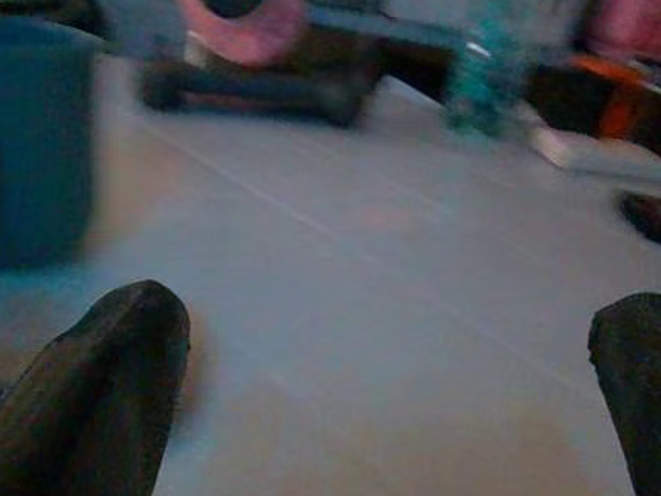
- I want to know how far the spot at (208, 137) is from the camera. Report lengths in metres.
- Somewhere near 0.448 metres.
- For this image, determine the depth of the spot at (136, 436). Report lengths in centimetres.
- 7.9 centimetres or so.
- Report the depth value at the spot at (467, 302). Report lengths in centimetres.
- Depth: 30.0 centimetres.
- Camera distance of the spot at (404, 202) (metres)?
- Approximately 0.405 metres.
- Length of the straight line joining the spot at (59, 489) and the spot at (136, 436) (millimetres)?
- Looks like 18 millimetres.
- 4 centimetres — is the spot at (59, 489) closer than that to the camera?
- No
